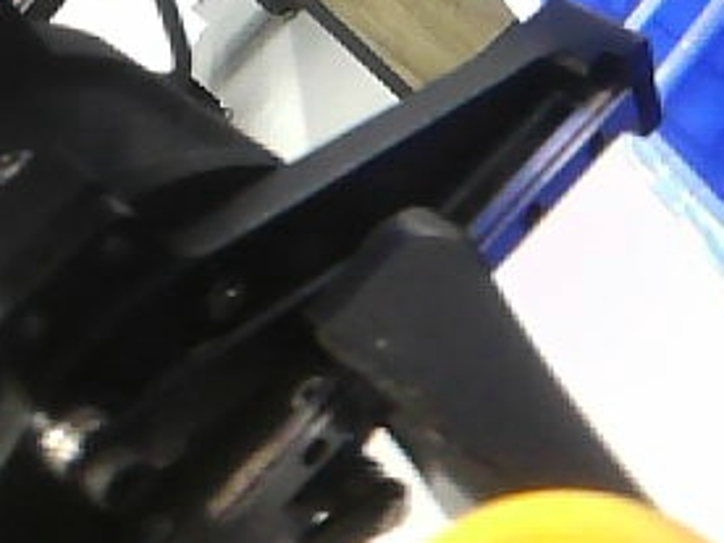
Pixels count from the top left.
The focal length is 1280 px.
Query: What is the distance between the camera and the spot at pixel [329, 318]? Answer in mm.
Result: The camera is 156 mm from the spot at pixel [329, 318].
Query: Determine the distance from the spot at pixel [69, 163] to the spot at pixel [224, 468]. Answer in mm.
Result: Somewhere around 42 mm.
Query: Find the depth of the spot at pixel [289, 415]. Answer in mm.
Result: It's about 166 mm away.
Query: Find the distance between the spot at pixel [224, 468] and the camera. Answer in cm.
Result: Close to 16.3 cm.
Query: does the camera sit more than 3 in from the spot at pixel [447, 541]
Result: yes
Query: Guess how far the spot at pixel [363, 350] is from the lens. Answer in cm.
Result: I'd estimate 15.3 cm.
